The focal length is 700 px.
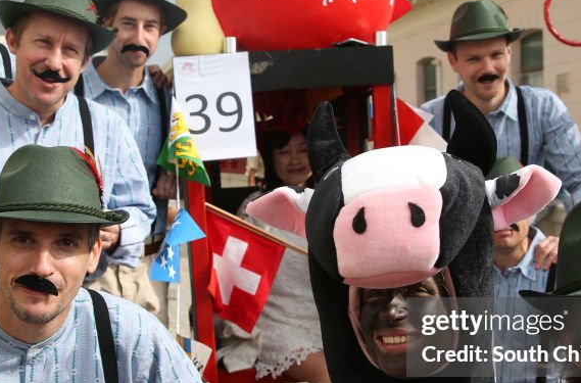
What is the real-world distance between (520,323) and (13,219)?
1.28m

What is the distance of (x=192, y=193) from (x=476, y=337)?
5.45 feet

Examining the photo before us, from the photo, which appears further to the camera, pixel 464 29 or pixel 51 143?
pixel 464 29

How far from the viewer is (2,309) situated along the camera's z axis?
1.89 meters

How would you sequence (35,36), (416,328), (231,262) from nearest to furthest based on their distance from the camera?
(416,328), (35,36), (231,262)

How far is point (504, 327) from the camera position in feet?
5.19

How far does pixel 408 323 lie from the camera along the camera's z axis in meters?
1.34

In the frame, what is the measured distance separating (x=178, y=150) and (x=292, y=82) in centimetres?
52

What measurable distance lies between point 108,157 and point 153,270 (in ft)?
1.71

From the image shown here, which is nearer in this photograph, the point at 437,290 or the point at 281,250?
the point at 437,290

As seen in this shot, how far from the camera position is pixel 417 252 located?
1.21 meters

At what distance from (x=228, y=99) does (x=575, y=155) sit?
163 centimetres

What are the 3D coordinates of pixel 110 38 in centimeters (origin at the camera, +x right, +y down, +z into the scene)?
(-66, -56, 264)

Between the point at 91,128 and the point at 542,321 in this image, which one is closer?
the point at 542,321

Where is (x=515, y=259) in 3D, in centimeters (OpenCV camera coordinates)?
(84, 26, 261)

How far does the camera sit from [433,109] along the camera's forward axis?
3416 millimetres

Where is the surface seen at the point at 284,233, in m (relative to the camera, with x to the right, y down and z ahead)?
(-0.03, 0.19, 3.13)

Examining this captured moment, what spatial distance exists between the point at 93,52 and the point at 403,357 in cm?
183

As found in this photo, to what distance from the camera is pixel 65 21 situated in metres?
2.47

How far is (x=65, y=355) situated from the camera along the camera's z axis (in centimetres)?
193

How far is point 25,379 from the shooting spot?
1879 mm

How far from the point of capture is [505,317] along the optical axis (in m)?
1.59

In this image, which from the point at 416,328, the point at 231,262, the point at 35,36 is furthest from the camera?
the point at 231,262
